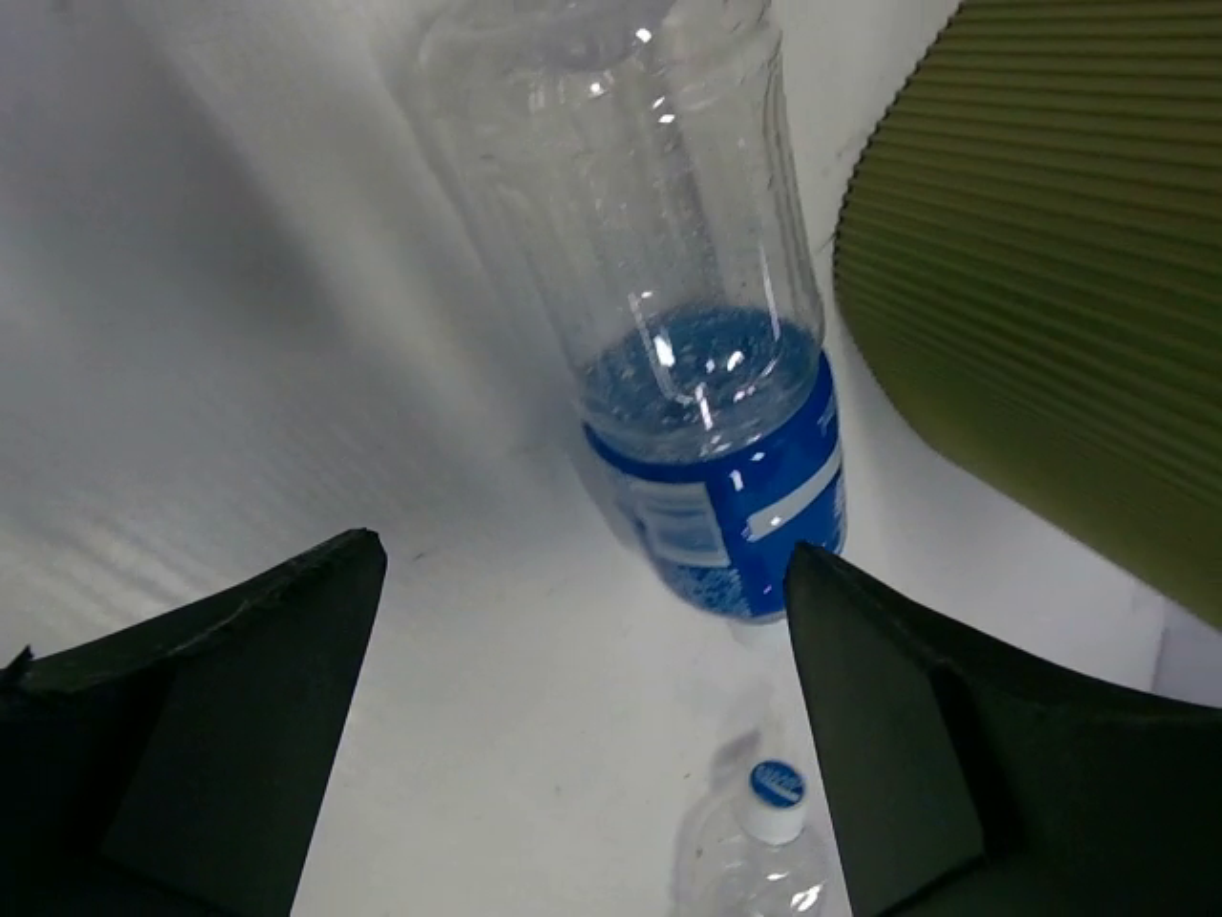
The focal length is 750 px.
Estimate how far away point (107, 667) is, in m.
0.080
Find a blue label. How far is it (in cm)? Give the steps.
Position in the image: (718, 524)
Edge pixels: (639, 537), (841, 473)
Span in pixels = √((841 - 639)² + (537 - 473)²) = 212 px
Actual span ≈ 5.5 cm
Distance = focal length · actual span / span in pixels = 750 · 5.5 / 212 = 19.5 cm
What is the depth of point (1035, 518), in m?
0.421
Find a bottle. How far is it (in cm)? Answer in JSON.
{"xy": [760, 864], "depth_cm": 34.0}
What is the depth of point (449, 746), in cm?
25.1
